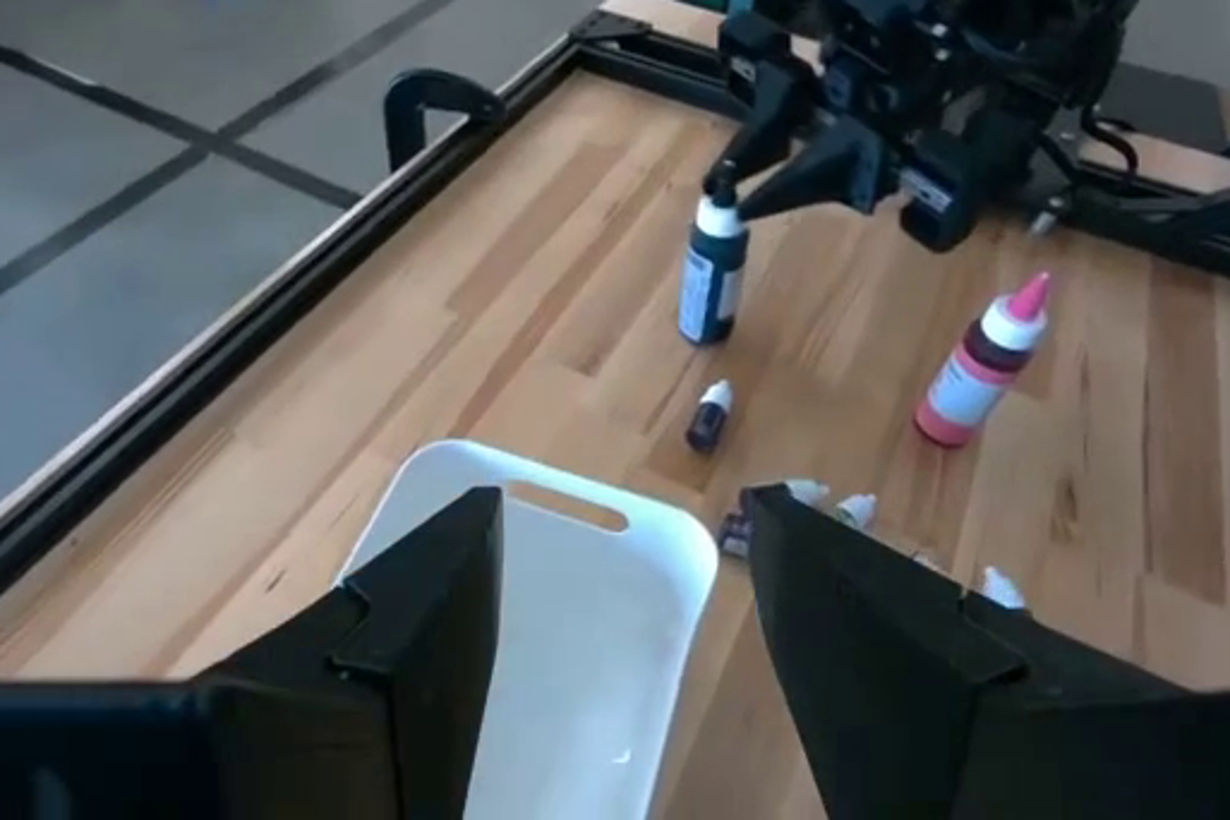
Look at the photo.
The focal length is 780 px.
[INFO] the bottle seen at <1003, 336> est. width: 3.3 cm
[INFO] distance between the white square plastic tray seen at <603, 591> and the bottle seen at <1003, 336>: 24.7 cm
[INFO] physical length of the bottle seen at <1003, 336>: 11.5 cm
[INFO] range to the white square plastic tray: 38.7 cm
